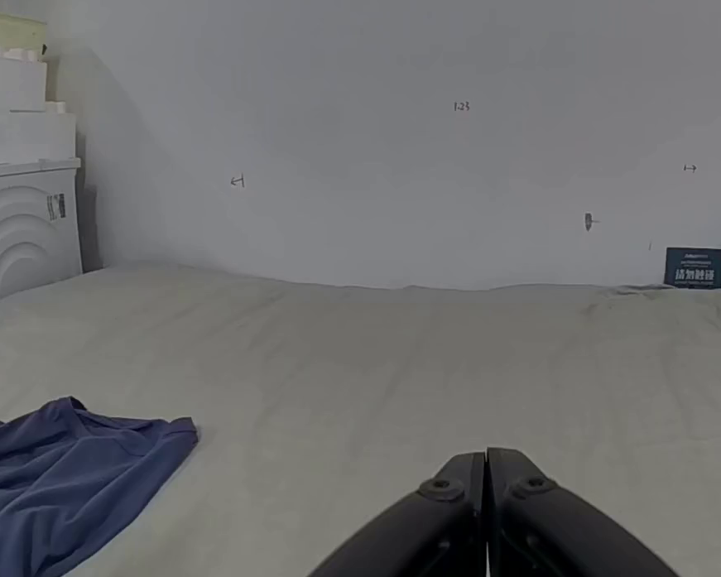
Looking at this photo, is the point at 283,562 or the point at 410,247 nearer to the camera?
the point at 283,562

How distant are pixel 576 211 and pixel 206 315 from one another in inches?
35.50

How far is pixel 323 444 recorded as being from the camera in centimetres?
52.0

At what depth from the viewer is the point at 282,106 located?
1243mm

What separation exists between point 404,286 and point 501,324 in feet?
1.400

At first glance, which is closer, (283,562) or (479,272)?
(283,562)

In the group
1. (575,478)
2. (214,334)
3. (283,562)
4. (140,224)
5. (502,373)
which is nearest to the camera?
(283,562)

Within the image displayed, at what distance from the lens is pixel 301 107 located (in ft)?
4.027

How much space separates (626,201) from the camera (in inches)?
40.65

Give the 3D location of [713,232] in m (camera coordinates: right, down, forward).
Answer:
(0.905, -0.138, 0.974)

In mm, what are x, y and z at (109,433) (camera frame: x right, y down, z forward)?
(-316, 175, 526)

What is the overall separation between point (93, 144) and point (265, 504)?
1527 mm

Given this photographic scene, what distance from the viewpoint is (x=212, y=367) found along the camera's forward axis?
72.2 cm

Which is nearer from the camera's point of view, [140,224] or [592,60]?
[592,60]

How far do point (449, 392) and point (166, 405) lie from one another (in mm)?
383

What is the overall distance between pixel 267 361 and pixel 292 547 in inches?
15.48

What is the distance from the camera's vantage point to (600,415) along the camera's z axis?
1.689 ft

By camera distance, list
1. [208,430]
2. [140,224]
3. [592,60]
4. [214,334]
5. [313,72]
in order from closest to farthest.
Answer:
1. [208,430]
2. [214,334]
3. [592,60]
4. [313,72]
5. [140,224]

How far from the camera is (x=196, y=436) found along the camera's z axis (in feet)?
1.743

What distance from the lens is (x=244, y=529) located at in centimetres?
39.3

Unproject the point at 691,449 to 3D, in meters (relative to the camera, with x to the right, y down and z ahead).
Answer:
(0.351, 0.191, 0.411)

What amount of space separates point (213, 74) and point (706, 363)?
1420 millimetres

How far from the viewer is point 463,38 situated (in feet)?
3.468
